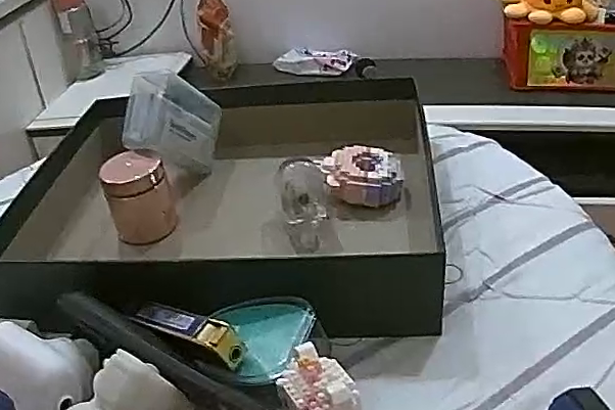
Input: In this gripper camera view, is the copper jar too wide to fit between fingers that open to 96 millimeters? (yes/no)
Output: No
Input: Taking the teal case at column 274, row 338 as the starting point, is the pink brick model up or down in the frame?
Output: up
Input: Which way across the photo must the black remote be dragged so that it reaches the low cabinet at column 555, row 108? Answer right or left.
Output: right
Input: With respect to the picture, does the pink brick model head down or up to reach the low cabinet at column 555, row 108?
Output: up
Input: Would you say the low cabinet at column 555, row 108 is farther from the viewer than the pink brick model, or closer to the viewer?
Output: farther
Input: To land on the copper jar, should the teal case at column 274, row 338 move up or down on screen?
Output: up
Input: Taking the copper jar as the reference, is the low cabinet at column 555, row 108 closer or farther from the camera's point of view?
Output: farther
